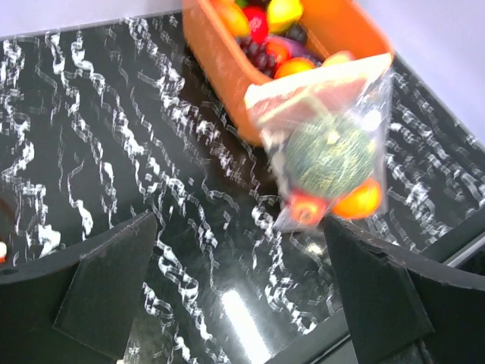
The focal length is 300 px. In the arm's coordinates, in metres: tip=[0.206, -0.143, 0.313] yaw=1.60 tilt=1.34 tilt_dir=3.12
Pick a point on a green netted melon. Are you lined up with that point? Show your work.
Green netted melon: at (330, 155)
Where the gripper would land, going straight down: (199, 295)
Gap right in the image ≈ 0.142 m
Gap up in the image ≈ 0.153 m
Image right, in the arm's axes = (cos(yaw), sin(yaw)) = (cos(1.60), sin(1.60)) = (-0.029, 1.000)
Image up, in the arm's axes = (-sin(yaw), cos(yaw)) = (-1.000, -0.029)
Move = gap right × image right + gap up × image up = 0.142 × (-0.029, 1.000) + 0.153 × (-1.000, -0.029) = (-0.157, 0.138) m
Goal = tip + move = (0.206, -0.143) + (-0.157, 0.138) = (0.049, -0.005) m
Length of the move = √((-0.157)² + 0.138²) = 0.209 m
Lined up (within 0.02 m)? 0.209 ≥ 0.02, so no
